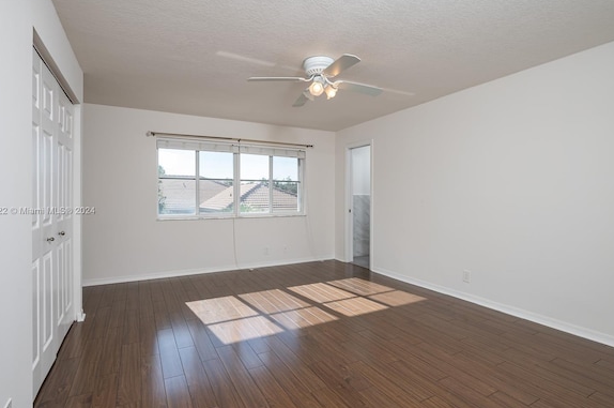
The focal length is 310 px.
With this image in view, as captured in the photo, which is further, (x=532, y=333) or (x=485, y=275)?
(x=485, y=275)

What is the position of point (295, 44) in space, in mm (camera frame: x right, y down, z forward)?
(-94, -1311, 2591)

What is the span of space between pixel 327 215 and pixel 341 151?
49.8 inches

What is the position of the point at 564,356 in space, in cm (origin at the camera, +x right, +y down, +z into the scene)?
(199, 118, 242)

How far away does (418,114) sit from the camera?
4327 mm

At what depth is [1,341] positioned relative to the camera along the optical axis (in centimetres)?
125

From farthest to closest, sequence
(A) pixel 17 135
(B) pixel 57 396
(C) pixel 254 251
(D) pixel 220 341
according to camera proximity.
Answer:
(C) pixel 254 251, (D) pixel 220 341, (B) pixel 57 396, (A) pixel 17 135

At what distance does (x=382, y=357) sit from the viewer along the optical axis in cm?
238

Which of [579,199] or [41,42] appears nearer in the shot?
[41,42]

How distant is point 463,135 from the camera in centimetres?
376

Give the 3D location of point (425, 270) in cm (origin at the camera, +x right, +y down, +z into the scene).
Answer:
(161, 91, 424)

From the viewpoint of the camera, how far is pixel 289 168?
579 centimetres

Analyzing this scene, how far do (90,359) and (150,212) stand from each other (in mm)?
2612

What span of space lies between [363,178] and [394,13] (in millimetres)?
4287

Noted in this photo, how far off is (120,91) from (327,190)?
3.73 metres

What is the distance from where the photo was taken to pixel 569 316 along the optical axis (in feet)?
9.37

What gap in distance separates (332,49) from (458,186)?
2.27m

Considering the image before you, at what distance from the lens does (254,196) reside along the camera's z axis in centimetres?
541

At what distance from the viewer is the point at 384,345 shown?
257 centimetres

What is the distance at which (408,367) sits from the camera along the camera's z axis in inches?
88.1

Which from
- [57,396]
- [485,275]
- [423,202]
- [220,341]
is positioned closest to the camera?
[57,396]

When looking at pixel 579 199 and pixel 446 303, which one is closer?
pixel 579 199

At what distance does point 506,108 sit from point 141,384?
13.4 feet
